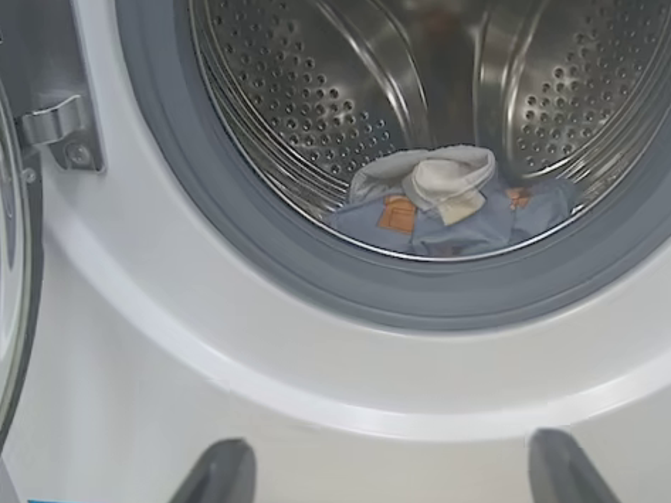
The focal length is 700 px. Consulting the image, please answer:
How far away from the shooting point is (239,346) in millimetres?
439

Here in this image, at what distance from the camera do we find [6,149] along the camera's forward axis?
0.232 metres

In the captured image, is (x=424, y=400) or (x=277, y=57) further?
(x=277, y=57)

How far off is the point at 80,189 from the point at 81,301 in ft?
0.213

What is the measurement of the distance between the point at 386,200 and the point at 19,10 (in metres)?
0.266

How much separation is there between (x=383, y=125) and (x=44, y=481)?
0.430 m

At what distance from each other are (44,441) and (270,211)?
8.83 inches

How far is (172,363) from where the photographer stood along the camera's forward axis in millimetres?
429

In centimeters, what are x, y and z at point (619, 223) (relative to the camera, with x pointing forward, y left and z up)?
(38.4, -16.1, 1.6)

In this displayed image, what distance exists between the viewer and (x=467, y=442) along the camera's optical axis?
1.443ft

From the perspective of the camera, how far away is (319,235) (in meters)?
0.437

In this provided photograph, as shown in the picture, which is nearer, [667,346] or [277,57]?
[667,346]

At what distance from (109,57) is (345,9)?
339 mm

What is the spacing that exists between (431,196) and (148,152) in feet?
0.653

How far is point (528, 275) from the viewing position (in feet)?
1.341

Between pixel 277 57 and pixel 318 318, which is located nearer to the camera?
pixel 318 318

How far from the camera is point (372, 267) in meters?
0.432

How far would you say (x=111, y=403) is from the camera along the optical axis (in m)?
0.451

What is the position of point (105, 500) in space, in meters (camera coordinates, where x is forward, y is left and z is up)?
(0.496, 0.162, -0.178)

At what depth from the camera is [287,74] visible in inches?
25.93

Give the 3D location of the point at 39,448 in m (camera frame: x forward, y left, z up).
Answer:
(0.477, 0.197, -0.133)
